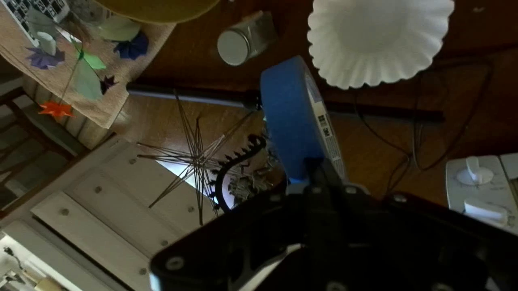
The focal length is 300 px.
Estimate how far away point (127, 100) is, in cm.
65.4
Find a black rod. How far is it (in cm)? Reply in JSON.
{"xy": [194, 95], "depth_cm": 53.3}
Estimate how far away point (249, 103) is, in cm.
48.4
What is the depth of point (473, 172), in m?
0.37
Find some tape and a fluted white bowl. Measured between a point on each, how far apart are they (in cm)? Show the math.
Tape: pixel (288, 117), depth ≈ 16.6 cm
Fluted white bowl: pixel (376, 36), depth ≈ 39.4 cm
Gap in the image plane ≈ 18.9 cm
Depth gap = 39.4 - 16.6 = 22.8 cm
Straight-line distance = √(gap in the image plane² + depth gap²) = √(18.9² + 22.8²) = 29.6 cm
